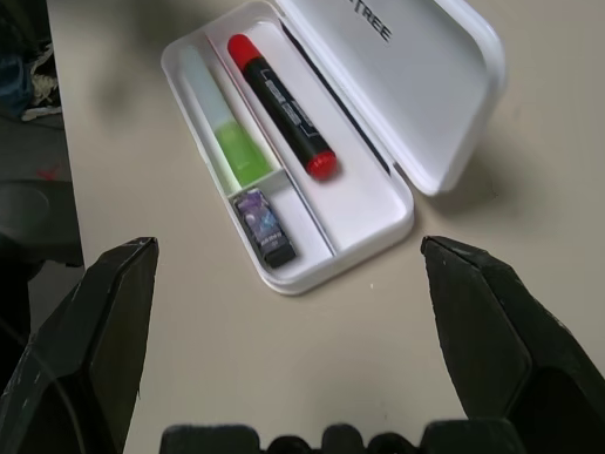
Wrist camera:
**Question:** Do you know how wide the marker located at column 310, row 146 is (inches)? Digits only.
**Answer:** 0.7

